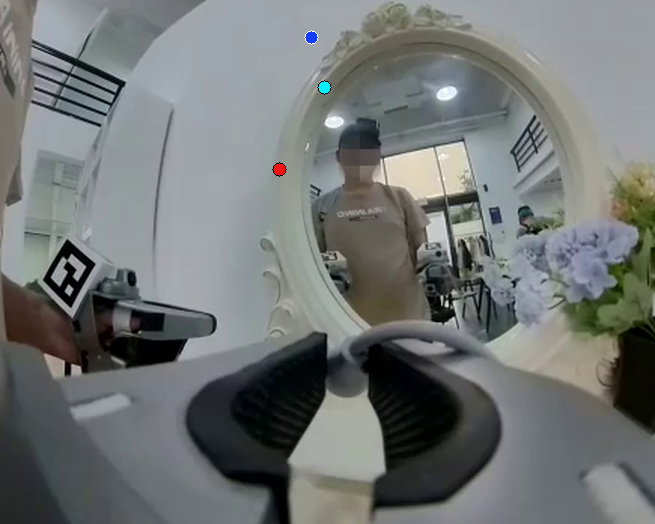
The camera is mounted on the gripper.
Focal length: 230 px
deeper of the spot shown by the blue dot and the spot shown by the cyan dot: The spot shown by the blue dot
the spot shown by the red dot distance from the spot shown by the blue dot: 421 millimeters
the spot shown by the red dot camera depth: 424 millimeters
